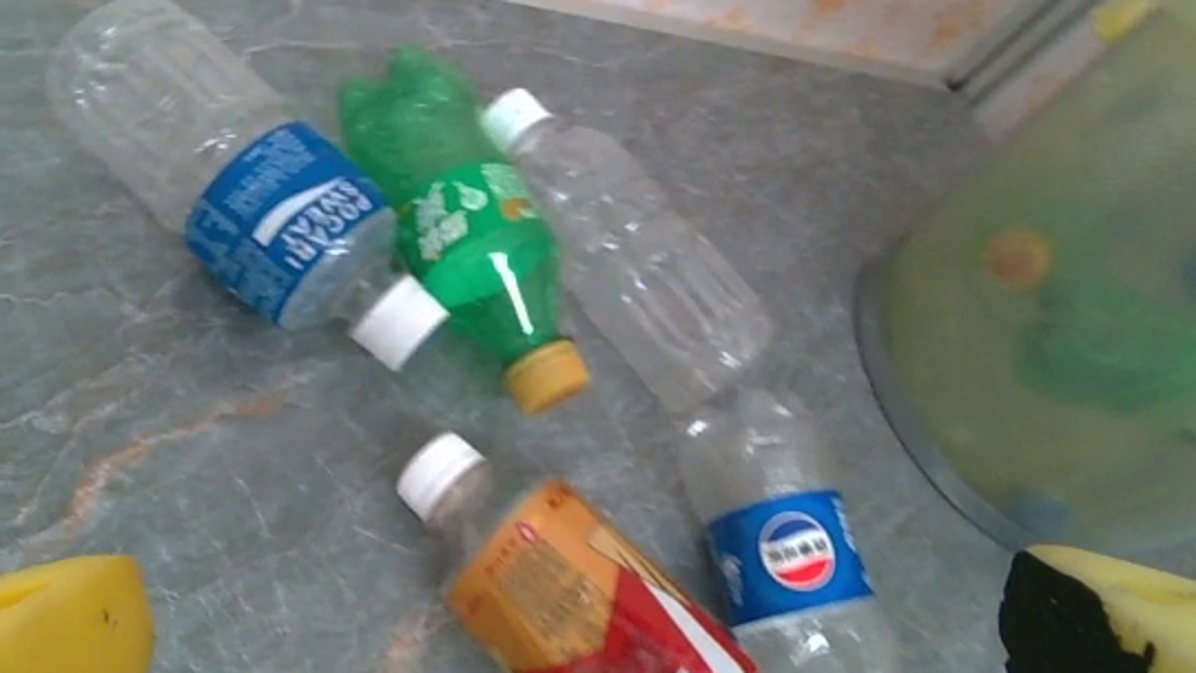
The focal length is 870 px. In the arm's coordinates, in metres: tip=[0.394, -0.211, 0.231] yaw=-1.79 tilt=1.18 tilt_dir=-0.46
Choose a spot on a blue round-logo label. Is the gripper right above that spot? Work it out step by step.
Blue round-logo label: at (791, 558)
Spot straight below the gripper: below the picture
Offset right in the picture: about 0.177 m
Offset up in the picture: about 0.084 m
Picture right, in the arm's axes = (cos(yaw), sin(yaw)) = (cos(-1.79), sin(-1.79)) = (-0.217, -0.976)
Picture up, in the arm's axes = (-sin(yaw), cos(yaw)) = (0.976, -0.217)
Move = offset right * picture right + offset up * picture up = 0.177 * (-0.217, -0.976) + 0.084 * (0.976, -0.217) = (0.044, -0.191) m
New position = tip + move = (0.394, -0.211) + (0.044, -0.191) = (0.438, -0.402) m
Distance to move = sqrt(0.044^2 + (-0.191)^2) = 0.196 m
Lined up (within 0.02 m)? 0.196 >= 0.02, so no
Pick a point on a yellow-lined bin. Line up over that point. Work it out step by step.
Yellow-lined bin: at (1101, 339)
Spot straight below the gripper: below the picture
Offset right in the picture: about 0.306 m
Offset up in the picture: about 0.177 m
Picture right, in the arm's axes = (cos(yaw), sin(yaw)) = (cos(-1.79), sin(-1.79)) = (-0.217, -0.976)
Picture up, in the arm's axes = (-sin(yaw), cos(yaw)) = (0.976, -0.217)
Move = offset right * picture right + offset up * picture up = 0.306 * (-0.217, -0.976) + 0.177 * (0.976, -0.217) = (0.106, -0.337) m
New position = tip + move = (0.394, -0.211) + (0.106, -0.337) = (0.500, -0.548) m
Distance to move = sqrt(0.106^2 + (-0.337)^2) = 0.353 m
Lined up to begin with (within 0.02 m)? 0.353 >= 0.02, so no
